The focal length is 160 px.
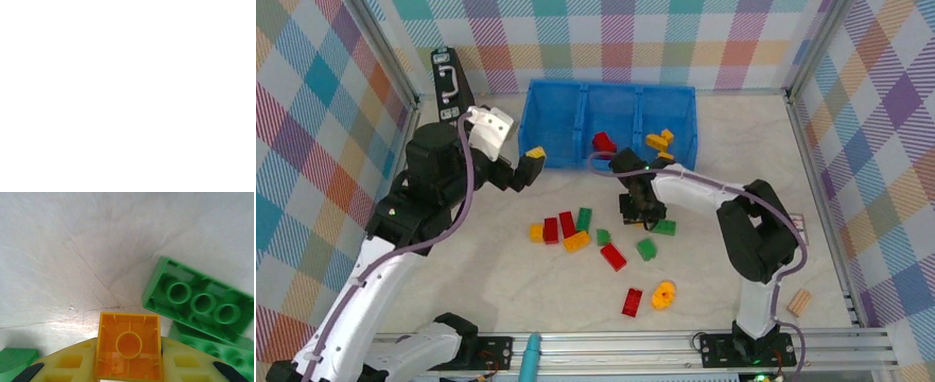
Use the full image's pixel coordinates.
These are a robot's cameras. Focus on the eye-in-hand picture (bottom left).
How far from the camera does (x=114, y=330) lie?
86mm

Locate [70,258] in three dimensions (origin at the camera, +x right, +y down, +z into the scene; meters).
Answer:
(-0.038, -0.020, 0.107)

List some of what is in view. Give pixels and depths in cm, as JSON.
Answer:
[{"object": "orange brick", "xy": [129, 345], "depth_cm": 8.1}]

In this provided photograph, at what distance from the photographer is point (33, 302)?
0.383 feet

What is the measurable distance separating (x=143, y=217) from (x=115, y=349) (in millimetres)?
80

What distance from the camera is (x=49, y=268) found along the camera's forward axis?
10.9 centimetres

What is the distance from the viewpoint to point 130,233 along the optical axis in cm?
10.2

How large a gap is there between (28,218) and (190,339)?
0.433ft

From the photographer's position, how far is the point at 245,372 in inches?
4.05

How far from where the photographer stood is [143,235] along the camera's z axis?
0.333 ft

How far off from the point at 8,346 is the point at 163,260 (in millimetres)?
140

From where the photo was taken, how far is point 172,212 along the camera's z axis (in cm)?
9.7

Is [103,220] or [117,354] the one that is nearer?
[117,354]

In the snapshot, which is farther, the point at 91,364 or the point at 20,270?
the point at 20,270

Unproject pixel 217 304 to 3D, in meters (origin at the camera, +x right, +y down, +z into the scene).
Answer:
(0.055, 0.010, 0.092)

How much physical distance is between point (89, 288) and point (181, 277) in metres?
0.064

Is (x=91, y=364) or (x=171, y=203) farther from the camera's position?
(x=171, y=203)

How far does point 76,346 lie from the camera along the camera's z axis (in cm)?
7.9
